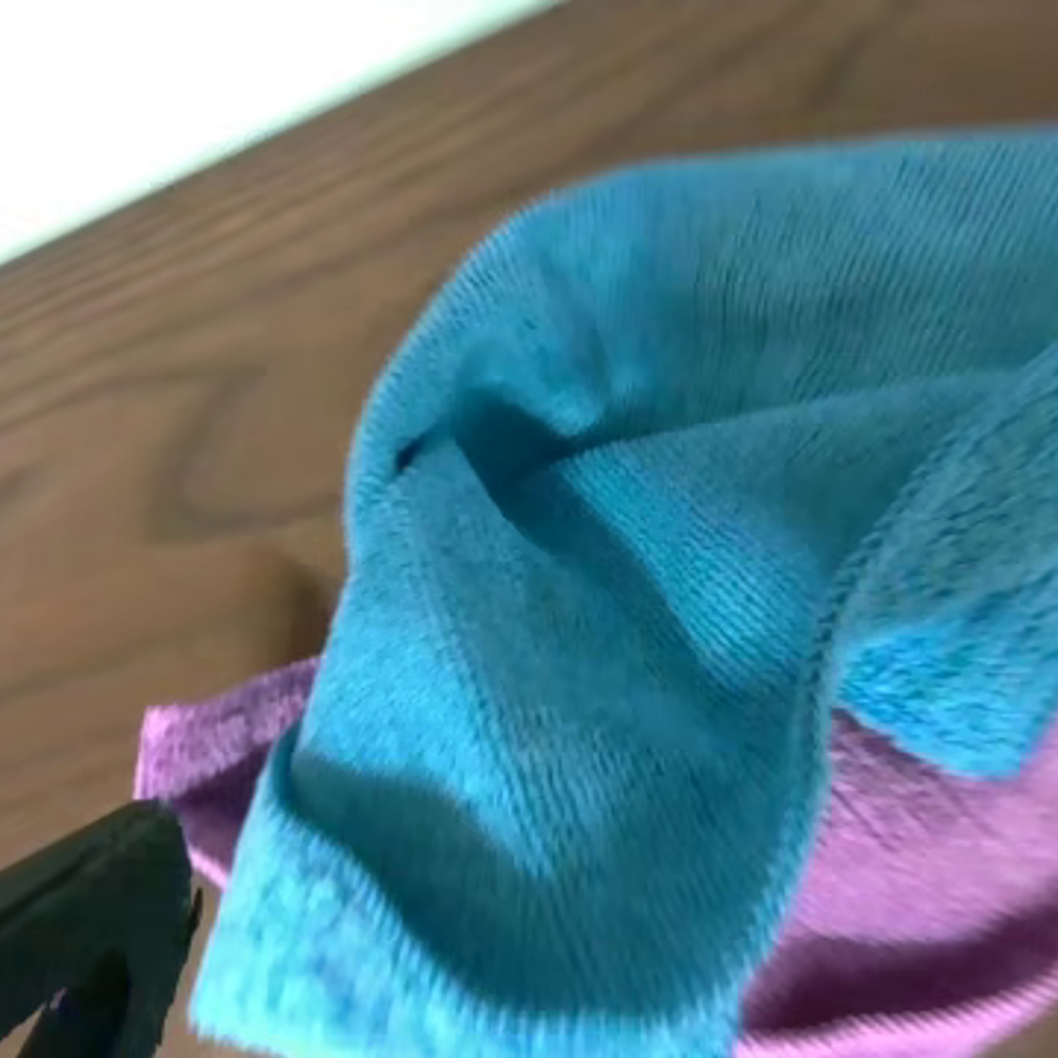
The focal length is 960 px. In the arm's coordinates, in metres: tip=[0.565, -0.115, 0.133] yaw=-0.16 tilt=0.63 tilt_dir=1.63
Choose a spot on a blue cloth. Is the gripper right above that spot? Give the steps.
Blue cloth: pixel (824, 409)
Where the gripper would land: (685, 819)
Error right in the picture ≈ 0.023 m
Error up in the picture ≈ 0.067 m
Picture right, in the arm's axes = (cos(yaw), sin(yaw)) = (cos(-0.16), sin(-0.16)) = (0.987, -0.159)
Picture up, in the arm's axes = (-sin(yaw), cos(yaw)) = (0.159, 0.987)
Move = error right × picture right + error up × picture up = 0.023 × (0.987, -0.159) + 0.067 × (0.159, 0.987) = (0.033, 0.062) m
Goal = tip + move = (0.565, -0.115) + (0.033, 0.062) = (0.598, -0.053) m
Length of the move = √(0.033² + 0.062²) = 0.070 m
Lined up (within 0.02 m)? 0.070 ≥ 0.02, so no
